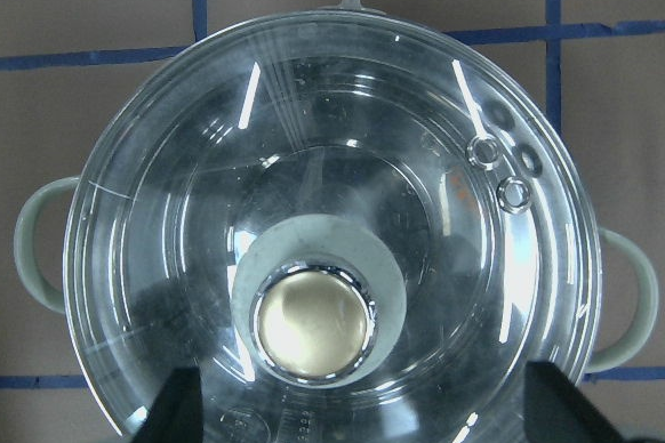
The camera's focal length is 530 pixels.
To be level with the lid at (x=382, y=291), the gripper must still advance 0.03m.
